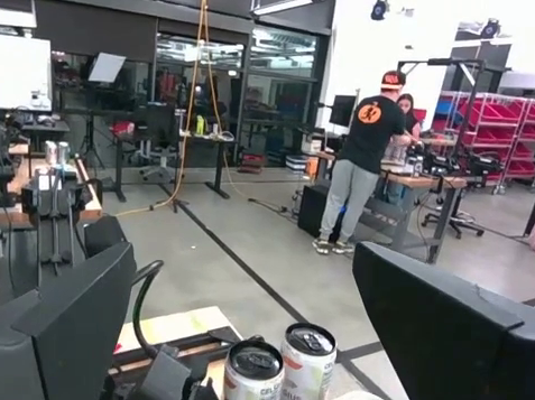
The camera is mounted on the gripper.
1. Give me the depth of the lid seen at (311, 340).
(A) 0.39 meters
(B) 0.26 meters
(A) 0.39 meters
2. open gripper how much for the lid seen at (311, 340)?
0.05 meters
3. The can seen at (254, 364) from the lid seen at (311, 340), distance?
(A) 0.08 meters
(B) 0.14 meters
(A) 0.08 meters
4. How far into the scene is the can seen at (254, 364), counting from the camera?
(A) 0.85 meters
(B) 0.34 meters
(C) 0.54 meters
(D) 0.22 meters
(B) 0.34 meters
